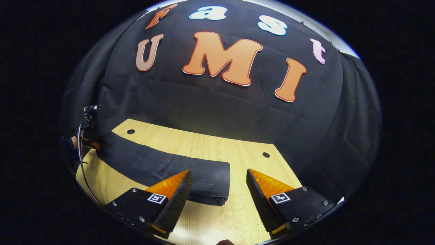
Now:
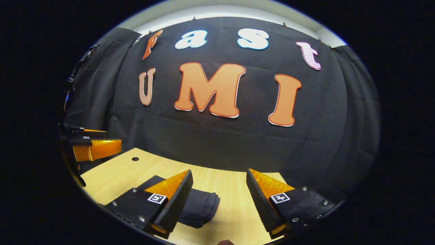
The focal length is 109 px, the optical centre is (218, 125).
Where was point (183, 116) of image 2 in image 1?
[190, 80]
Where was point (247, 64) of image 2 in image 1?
[264, 44]
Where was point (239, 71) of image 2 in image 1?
[257, 47]
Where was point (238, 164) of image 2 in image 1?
[239, 132]
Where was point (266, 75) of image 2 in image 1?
[279, 56]
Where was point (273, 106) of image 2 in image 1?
[280, 82]
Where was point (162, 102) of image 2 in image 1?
[166, 67]
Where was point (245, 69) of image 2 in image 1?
[262, 47]
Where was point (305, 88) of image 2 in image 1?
[308, 74]
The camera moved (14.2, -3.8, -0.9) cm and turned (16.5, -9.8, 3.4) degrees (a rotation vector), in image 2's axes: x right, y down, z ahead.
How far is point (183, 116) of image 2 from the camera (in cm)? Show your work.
In image 1: (190, 80)
Lens distortion: too large to triangulate
Depth ≈ 59.9 cm
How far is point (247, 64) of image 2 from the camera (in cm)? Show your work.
In image 1: (264, 44)
Lens distortion: too large to triangulate
Depth ≈ 47.8 cm
